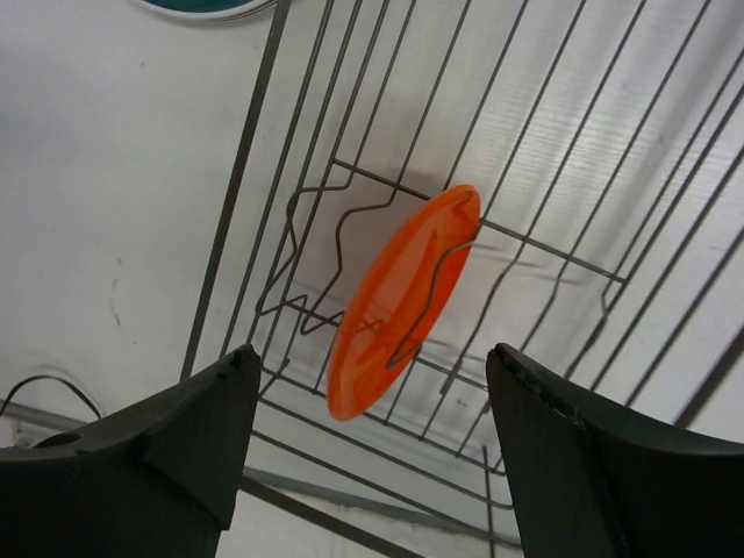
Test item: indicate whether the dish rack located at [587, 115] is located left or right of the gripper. right
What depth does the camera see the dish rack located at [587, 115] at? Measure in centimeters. 28.1 cm
